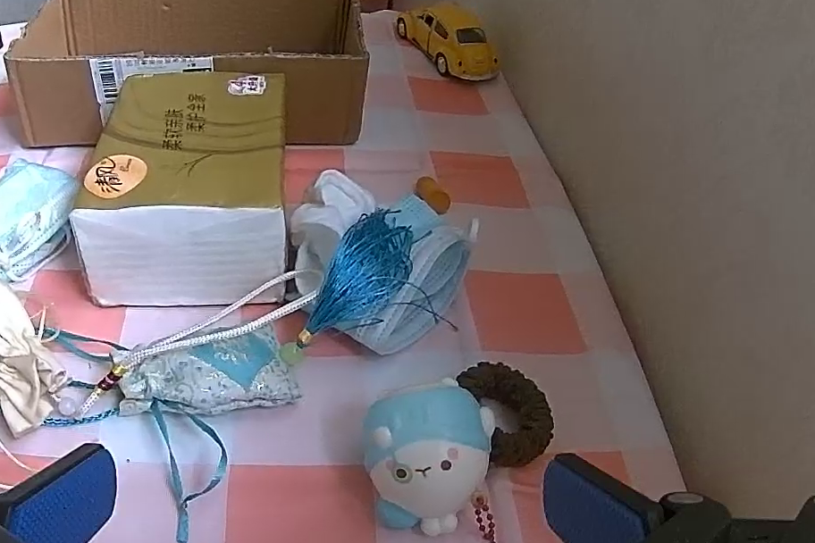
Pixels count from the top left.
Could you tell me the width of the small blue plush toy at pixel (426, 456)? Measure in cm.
Around 4 centimetres, I'd say.
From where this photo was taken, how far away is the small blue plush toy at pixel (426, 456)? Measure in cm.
Approximately 22 centimetres.
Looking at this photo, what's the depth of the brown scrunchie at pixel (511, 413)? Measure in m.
Around 0.28 metres.
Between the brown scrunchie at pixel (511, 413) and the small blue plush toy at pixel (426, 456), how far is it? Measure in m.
Straight line: 0.07 metres.
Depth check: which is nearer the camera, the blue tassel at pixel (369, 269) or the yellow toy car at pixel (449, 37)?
Pretty sure it's the blue tassel.
